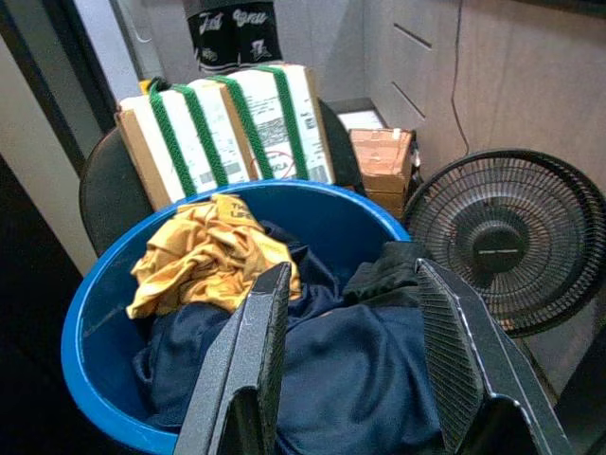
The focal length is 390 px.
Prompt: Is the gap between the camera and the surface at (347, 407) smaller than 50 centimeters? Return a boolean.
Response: True

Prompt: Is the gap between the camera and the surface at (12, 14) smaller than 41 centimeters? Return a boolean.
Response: False

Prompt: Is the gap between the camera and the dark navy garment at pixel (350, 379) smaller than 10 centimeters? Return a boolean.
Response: False

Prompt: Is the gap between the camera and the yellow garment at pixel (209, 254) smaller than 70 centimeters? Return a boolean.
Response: True

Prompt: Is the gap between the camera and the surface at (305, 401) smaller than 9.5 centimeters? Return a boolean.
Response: False

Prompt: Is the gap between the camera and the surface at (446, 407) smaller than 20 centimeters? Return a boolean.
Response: True

